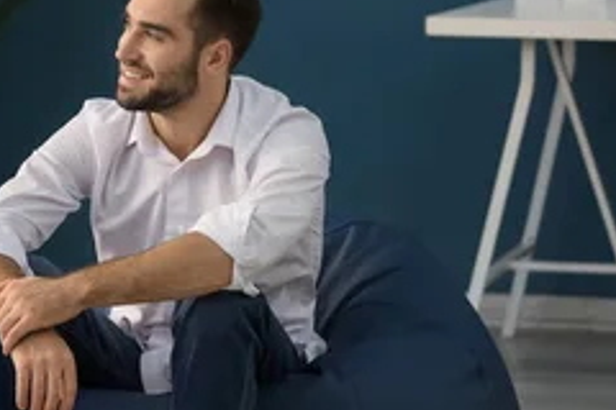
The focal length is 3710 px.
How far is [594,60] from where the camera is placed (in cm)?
834

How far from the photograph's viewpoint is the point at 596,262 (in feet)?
27.5

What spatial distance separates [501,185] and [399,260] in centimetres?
155

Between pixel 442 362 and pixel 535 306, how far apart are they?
9.75 feet

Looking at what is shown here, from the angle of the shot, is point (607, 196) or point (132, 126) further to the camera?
point (607, 196)

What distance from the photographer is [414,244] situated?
6228 millimetres

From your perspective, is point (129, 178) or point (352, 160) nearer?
point (129, 178)

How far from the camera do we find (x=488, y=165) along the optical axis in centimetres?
847

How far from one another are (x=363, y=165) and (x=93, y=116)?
3.13m

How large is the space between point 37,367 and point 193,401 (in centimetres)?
23

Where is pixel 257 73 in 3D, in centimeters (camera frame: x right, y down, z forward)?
(-12, -31, 861)

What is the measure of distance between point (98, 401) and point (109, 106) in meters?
0.48

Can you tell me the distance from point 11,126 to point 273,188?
3.69 m

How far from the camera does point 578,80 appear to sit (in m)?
8.36

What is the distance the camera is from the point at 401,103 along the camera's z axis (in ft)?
28.0

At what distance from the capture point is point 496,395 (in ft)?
18.2

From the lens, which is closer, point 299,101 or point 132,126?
point 132,126

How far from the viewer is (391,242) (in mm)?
6210

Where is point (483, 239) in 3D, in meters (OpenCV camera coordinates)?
(0.36, 0.07, 7.60)

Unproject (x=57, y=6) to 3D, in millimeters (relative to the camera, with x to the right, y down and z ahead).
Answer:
(-594, -472, 8797)

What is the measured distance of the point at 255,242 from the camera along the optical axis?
516cm
